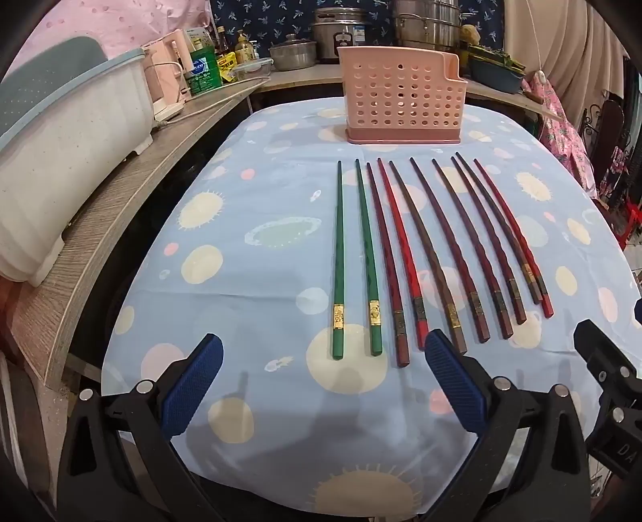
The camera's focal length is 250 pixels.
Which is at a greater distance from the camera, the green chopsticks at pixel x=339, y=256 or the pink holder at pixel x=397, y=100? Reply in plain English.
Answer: Of the two, the green chopsticks at pixel x=339, y=256 and the pink holder at pixel x=397, y=100, the farther is the pink holder.
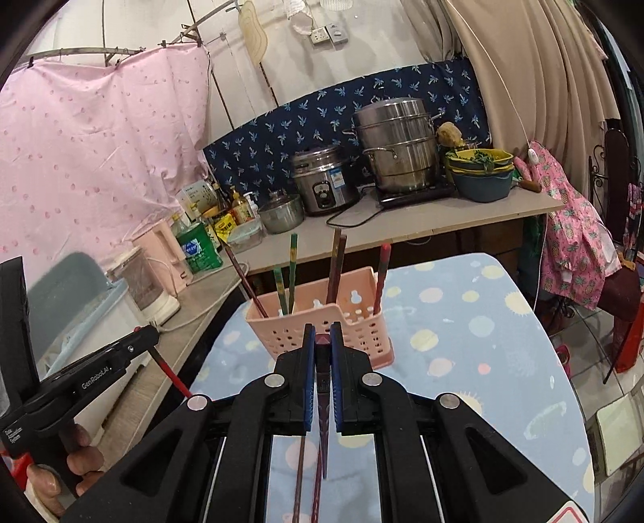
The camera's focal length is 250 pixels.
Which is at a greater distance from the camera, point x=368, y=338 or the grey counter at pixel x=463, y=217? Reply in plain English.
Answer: Of the two, point x=368, y=338 and the grey counter at pixel x=463, y=217, the farther is the grey counter at pixel x=463, y=217.
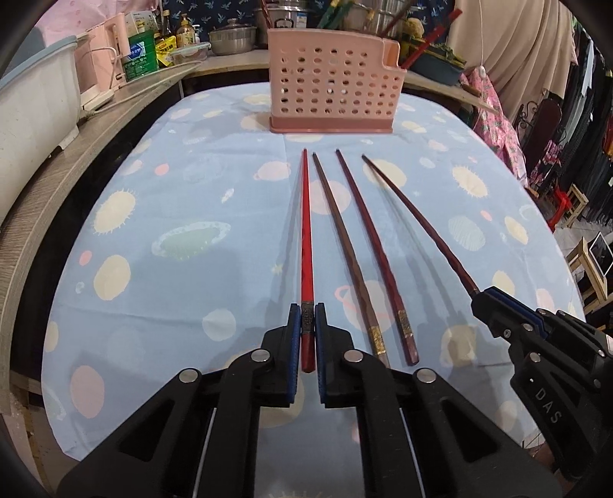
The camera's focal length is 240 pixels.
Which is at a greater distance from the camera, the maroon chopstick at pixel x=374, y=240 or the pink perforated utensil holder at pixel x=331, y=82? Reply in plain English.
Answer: Of the two, the maroon chopstick at pixel x=374, y=240 and the pink perforated utensil holder at pixel x=331, y=82, the farther is the pink perforated utensil holder.
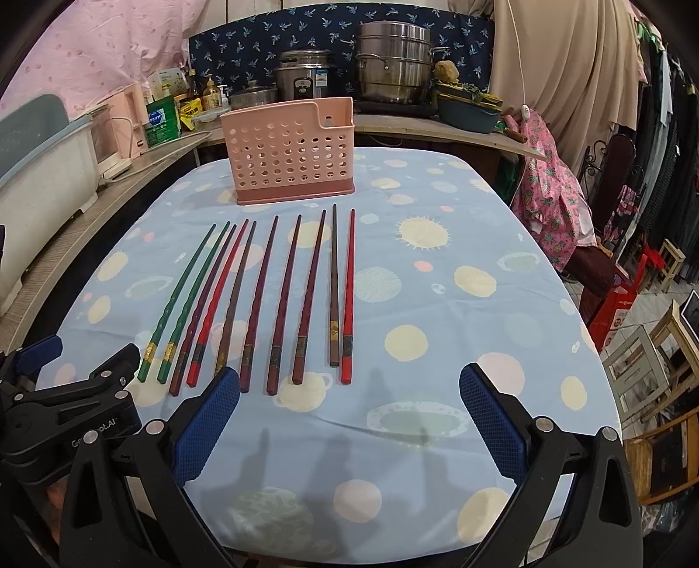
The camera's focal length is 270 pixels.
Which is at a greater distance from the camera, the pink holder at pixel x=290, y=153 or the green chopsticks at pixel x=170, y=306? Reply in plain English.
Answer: Of the two, the pink holder at pixel x=290, y=153 and the green chopsticks at pixel x=170, y=306, the farther is the pink holder.
